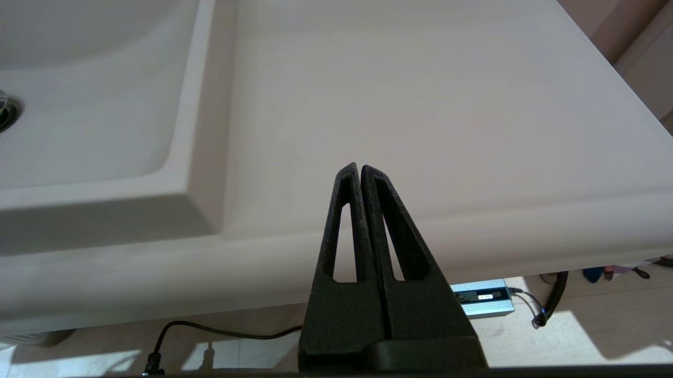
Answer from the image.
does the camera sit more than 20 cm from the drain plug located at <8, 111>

yes

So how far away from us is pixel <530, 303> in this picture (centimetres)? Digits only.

95.0

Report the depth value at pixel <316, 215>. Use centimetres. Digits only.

24.6

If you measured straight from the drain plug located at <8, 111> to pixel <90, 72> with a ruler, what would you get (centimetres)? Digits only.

9.2

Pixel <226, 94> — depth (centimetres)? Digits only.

29.6

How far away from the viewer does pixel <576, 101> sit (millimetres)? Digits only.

303

